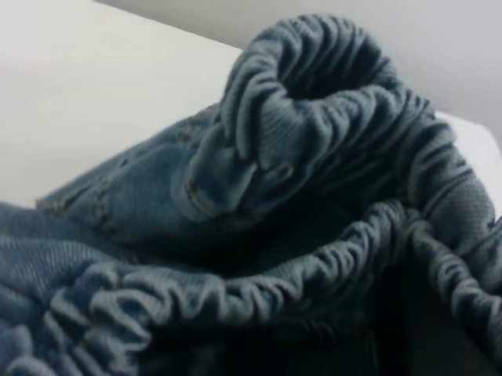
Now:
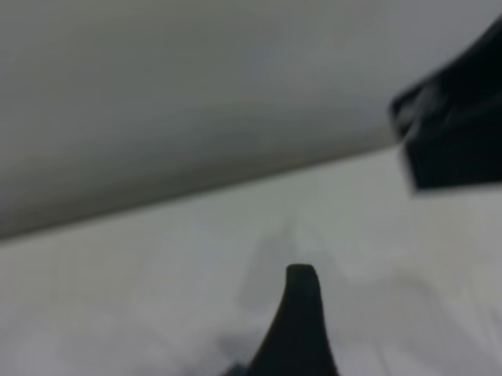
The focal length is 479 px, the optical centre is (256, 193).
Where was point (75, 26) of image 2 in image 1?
out of view
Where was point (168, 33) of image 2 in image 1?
out of view
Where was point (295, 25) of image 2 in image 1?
out of view
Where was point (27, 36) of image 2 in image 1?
out of view
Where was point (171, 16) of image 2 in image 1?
out of view
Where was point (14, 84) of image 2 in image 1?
out of view
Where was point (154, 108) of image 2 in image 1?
out of view
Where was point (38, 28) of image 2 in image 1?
out of view
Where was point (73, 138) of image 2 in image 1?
out of view
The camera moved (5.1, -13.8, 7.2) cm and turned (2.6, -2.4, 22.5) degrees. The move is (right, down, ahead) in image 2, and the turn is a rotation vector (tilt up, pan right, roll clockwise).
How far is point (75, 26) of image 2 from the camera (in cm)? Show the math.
Match in image 1: out of view, so can't triangulate
Estimated depth: about 33.3 cm
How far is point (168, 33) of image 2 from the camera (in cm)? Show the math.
Match in image 1: out of view, so can't triangulate
Estimated depth: about 37.1 cm
